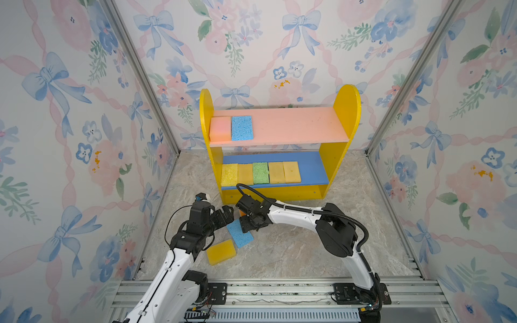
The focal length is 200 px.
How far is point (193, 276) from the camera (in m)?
0.66
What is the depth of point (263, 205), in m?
0.69
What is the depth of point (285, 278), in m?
0.80
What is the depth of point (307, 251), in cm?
86.0
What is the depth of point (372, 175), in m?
1.14
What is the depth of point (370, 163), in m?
1.23
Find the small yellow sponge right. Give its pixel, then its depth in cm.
(292, 172), 92.3 cm
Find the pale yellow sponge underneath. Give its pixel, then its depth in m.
(277, 174), 0.919 m
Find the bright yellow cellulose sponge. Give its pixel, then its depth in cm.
(229, 171), 93.1 cm
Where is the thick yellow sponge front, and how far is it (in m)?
(216, 253), 0.831 m
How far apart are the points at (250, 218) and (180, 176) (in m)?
0.54
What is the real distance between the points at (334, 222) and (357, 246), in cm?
8.6
